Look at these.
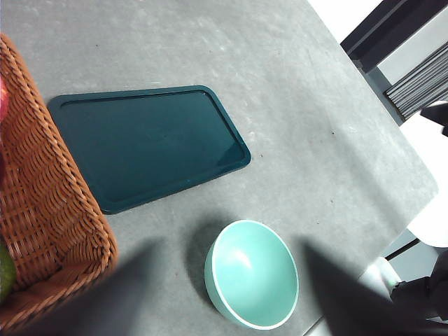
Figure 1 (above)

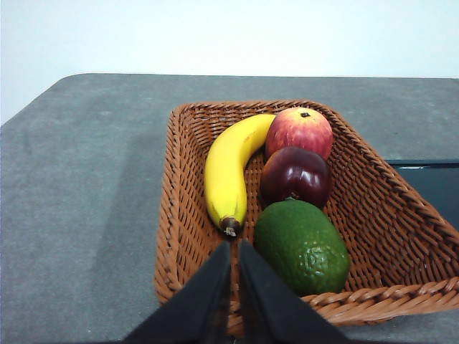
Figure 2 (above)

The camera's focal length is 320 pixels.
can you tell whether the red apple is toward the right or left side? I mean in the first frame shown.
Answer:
left
